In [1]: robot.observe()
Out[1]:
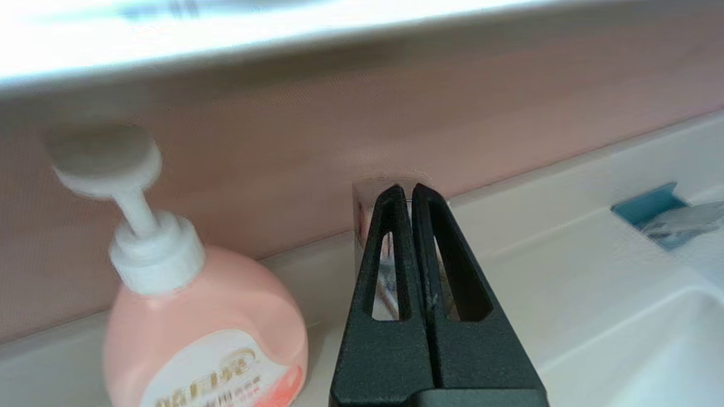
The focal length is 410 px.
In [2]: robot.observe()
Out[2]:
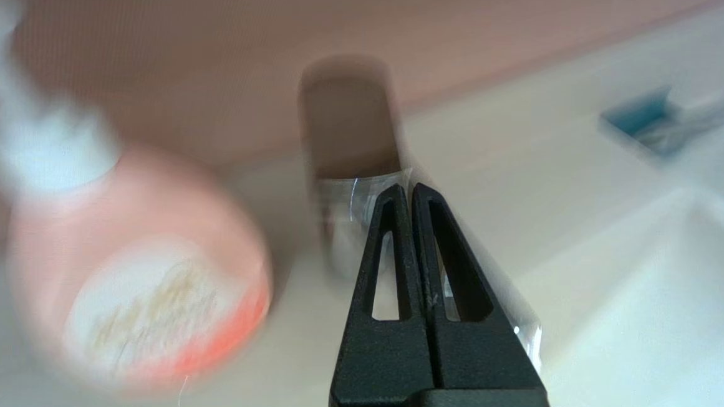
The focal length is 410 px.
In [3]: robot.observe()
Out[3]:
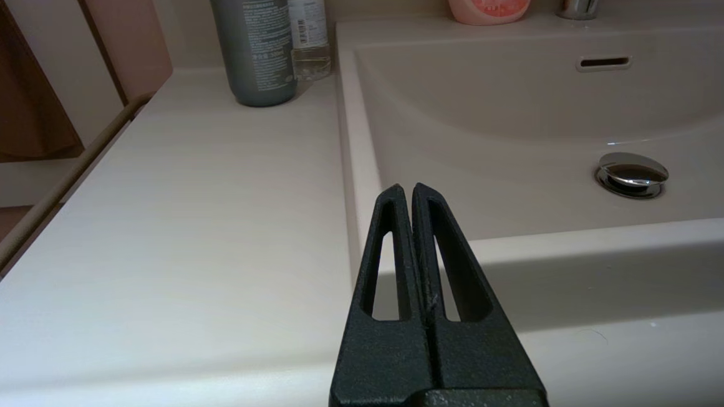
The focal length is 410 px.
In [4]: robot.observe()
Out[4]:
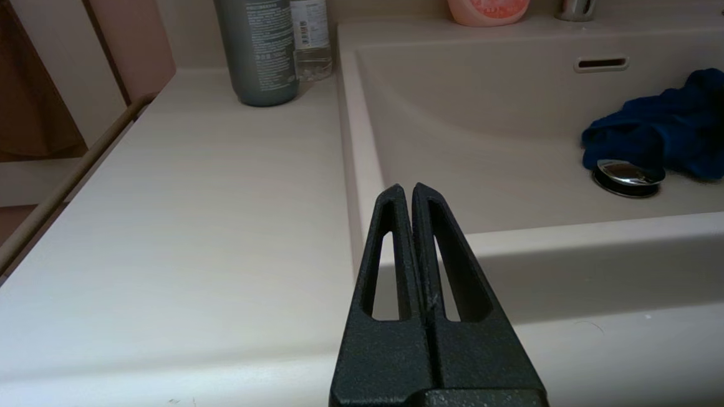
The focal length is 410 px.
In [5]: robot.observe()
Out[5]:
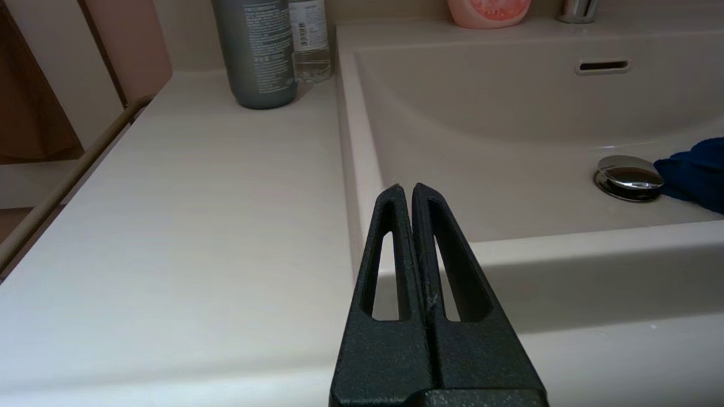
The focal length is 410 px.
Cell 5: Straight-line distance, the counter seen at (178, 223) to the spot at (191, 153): 100 mm.
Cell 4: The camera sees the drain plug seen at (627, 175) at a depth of 416 mm.
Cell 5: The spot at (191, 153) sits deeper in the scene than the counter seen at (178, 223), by 77 mm.
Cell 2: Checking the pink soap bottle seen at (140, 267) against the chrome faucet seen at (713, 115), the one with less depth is the pink soap bottle.
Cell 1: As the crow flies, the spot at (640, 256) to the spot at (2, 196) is 485 mm.
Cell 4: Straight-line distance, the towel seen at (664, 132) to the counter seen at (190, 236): 465 mm.
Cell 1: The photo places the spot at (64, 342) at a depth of 254 mm.
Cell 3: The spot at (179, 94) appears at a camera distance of 479 mm.
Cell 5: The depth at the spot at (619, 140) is 493 mm.
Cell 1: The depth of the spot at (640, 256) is 381 mm.
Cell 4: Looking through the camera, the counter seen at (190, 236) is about 287 mm away.
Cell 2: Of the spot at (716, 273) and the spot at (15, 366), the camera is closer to the spot at (15, 366).
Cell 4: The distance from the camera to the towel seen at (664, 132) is 412 mm.
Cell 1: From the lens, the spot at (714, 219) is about 383 mm away.
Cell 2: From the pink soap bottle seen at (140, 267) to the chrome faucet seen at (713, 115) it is 613 mm.
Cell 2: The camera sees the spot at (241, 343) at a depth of 267 mm.
